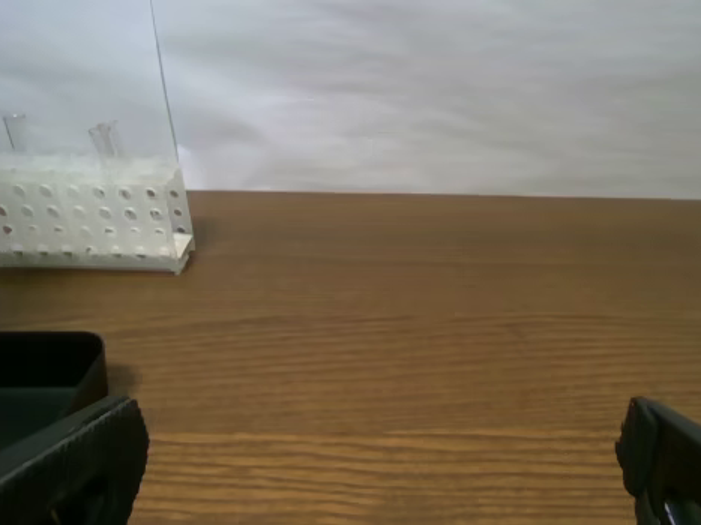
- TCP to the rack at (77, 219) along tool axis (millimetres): 324
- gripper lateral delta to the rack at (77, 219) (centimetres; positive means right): -27
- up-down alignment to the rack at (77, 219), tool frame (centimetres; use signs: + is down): 9
